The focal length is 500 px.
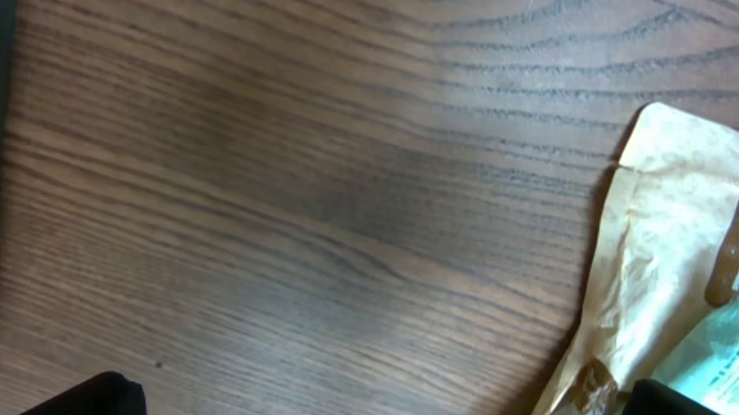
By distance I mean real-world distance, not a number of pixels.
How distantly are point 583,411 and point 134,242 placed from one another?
0.675 ft

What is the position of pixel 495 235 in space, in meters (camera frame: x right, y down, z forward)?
(0.054, 0.012, 0.211)

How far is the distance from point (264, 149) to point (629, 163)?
0.15 metres

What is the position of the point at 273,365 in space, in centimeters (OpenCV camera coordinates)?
(-4.6, 7.5, 23.4)

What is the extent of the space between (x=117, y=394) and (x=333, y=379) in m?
0.15

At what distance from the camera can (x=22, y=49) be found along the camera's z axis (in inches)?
8.00

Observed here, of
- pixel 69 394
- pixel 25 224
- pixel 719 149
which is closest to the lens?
pixel 69 394

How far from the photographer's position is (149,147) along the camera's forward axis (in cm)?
21.1

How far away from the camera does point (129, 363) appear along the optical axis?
0.24 meters

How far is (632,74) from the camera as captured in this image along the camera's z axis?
0.626 ft

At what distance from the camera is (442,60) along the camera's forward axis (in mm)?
194

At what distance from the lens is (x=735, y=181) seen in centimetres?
18.9

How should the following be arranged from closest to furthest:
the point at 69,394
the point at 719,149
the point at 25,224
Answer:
1. the point at 69,394
2. the point at 719,149
3. the point at 25,224

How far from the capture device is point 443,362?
8.99 inches

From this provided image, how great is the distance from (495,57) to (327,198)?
87 mm

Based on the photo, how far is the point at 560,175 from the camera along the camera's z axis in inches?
7.98

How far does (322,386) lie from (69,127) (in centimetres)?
16.0

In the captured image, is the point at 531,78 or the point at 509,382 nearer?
the point at 531,78

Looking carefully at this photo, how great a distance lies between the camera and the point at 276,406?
0.24 m

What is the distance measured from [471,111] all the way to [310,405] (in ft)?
0.51

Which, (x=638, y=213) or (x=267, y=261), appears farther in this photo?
(x=267, y=261)

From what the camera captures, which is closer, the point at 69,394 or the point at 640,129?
the point at 69,394

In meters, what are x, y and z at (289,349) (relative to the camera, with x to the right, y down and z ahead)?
(-0.038, 0.067, 0.232)
